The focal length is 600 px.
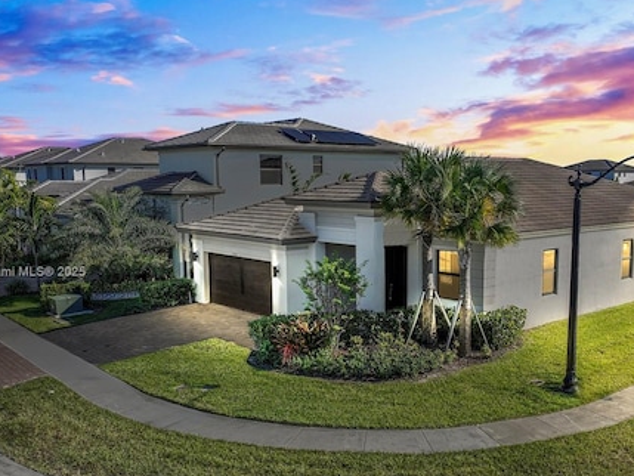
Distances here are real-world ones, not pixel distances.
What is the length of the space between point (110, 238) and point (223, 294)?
21.5ft

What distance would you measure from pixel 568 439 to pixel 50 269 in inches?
1159

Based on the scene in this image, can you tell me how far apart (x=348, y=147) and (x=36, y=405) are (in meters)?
26.5

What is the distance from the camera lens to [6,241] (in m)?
34.5

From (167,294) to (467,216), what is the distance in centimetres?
1413

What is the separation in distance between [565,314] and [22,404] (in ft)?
55.9

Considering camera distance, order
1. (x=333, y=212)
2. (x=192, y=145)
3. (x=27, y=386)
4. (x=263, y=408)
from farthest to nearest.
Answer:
1. (x=192, y=145)
2. (x=333, y=212)
3. (x=27, y=386)
4. (x=263, y=408)

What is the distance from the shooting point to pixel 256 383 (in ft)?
47.8

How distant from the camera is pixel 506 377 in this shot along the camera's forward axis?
14340 mm

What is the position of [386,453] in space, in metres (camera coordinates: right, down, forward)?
(1.24, 3.84, 10.43)

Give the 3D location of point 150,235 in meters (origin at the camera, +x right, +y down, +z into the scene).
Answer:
(-7.57, -0.06, 28.24)

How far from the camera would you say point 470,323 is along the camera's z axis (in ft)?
54.2

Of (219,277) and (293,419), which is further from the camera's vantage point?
(219,277)

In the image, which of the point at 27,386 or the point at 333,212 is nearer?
the point at 27,386

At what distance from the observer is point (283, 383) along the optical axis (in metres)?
14.5

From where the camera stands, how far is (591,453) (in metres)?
10.0

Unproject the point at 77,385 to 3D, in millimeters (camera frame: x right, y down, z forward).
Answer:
(-6003, 3727, 15509)

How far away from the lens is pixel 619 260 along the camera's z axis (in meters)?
22.6

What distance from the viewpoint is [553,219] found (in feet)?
66.6

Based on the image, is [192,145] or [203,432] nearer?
[203,432]

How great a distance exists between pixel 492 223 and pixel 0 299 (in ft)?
79.7

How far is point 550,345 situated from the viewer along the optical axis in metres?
17.3

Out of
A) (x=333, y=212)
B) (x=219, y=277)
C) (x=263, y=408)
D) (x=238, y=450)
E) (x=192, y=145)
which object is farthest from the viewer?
(x=192, y=145)
